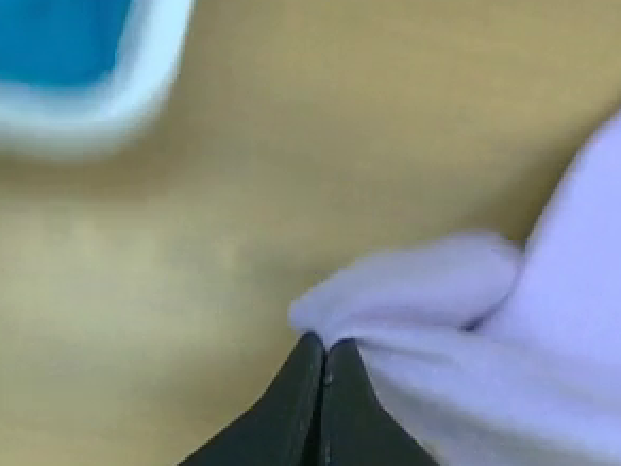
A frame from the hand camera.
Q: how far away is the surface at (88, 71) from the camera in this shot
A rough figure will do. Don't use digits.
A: Thirty-five centimetres.
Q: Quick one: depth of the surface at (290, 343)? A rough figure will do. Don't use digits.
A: Thirty-nine centimetres.
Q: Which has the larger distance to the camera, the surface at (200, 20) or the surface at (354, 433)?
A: The surface at (200, 20).
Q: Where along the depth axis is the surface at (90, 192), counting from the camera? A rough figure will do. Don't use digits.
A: Thirty-nine centimetres.
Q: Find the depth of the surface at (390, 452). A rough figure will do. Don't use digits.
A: Nine centimetres.
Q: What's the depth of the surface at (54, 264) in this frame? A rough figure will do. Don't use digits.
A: Thirty-eight centimetres.
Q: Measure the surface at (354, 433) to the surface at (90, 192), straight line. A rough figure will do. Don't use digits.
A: Thirty-one centimetres.
